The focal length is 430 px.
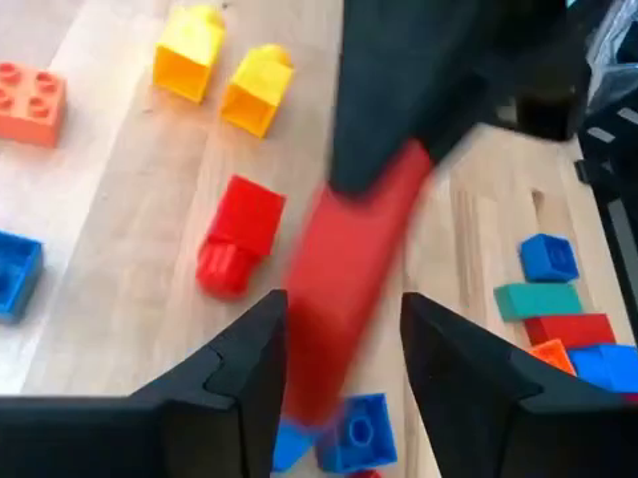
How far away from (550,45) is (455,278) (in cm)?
20.0

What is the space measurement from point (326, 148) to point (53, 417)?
10.97 inches

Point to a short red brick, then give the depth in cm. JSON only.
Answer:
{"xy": [238, 238], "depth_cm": 20.6}

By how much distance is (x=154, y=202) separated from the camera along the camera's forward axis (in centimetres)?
22.8

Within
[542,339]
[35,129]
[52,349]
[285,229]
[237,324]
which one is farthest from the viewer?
[542,339]

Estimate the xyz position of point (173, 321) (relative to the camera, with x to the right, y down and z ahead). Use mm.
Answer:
(-71, 41, 207)

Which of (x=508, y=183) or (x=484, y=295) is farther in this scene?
(x=508, y=183)

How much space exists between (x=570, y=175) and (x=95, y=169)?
0.424 m

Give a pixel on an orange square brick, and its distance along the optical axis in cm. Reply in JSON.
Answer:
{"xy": [23, 101], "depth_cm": 19.8}

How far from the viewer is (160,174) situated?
0.236 metres

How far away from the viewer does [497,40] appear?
12.7 cm

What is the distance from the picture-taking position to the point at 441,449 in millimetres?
83

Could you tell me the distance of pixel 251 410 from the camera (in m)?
0.067

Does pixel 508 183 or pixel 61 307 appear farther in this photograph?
pixel 508 183

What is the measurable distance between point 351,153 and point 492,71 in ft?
0.170

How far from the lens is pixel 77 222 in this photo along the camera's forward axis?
20.6 centimetres

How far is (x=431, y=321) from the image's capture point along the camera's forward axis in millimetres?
87

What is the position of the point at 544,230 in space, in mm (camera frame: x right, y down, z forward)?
(193, -7, 374)

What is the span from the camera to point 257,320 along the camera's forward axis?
0.087m
